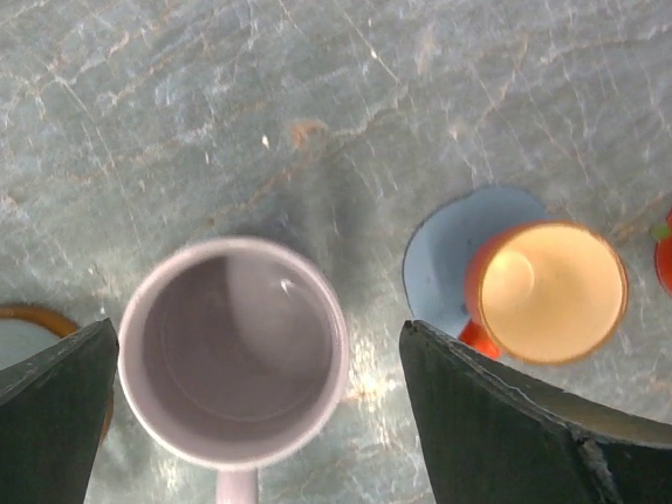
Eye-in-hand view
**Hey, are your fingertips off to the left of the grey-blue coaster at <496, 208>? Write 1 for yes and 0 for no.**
1

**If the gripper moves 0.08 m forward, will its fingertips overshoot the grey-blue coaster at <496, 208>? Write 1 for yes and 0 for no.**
0

